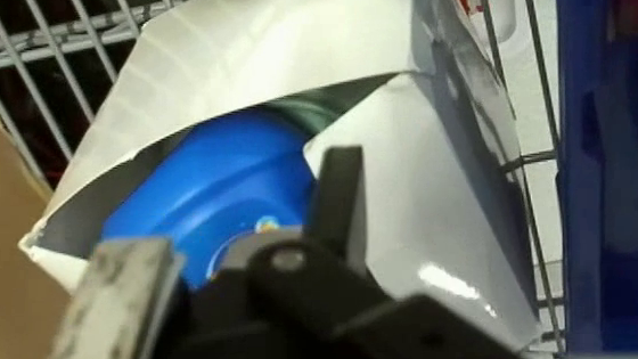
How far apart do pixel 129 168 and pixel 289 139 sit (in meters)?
0.060

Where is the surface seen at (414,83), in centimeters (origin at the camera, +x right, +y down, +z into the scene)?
(2.8, -2.9, 24.7)

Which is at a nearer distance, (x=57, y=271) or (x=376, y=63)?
(x=376, y=63)

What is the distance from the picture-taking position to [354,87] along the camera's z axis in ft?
0.873

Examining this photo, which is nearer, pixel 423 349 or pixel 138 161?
pixel 423 349

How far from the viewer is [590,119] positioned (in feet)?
0.785

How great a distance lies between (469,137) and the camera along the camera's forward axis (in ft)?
0.930

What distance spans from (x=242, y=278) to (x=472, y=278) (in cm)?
16.9

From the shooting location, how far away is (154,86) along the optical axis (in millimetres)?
321

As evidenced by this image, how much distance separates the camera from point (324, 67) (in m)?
0.268

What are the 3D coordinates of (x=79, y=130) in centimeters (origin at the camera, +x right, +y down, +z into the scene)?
(-11.6, -2.5, 43.5)

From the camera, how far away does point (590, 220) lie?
10.26 inches

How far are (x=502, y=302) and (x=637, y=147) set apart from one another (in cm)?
10.4

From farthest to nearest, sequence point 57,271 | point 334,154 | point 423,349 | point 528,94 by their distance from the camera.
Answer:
point 528,94 → point 57,271 → point 334,154 → point 423,349

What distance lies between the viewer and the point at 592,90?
23.4 cm

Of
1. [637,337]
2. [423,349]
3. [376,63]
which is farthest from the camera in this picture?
[637,337]

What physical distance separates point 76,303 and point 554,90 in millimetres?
311

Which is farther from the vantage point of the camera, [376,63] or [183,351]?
[376,63]

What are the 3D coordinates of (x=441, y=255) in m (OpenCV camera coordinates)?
(0.040, 0.025, 0.272)

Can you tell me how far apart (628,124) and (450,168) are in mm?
118

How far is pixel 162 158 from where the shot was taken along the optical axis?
29.4 cm

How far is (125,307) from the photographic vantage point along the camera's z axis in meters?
0.109

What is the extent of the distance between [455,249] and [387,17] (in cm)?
7.9
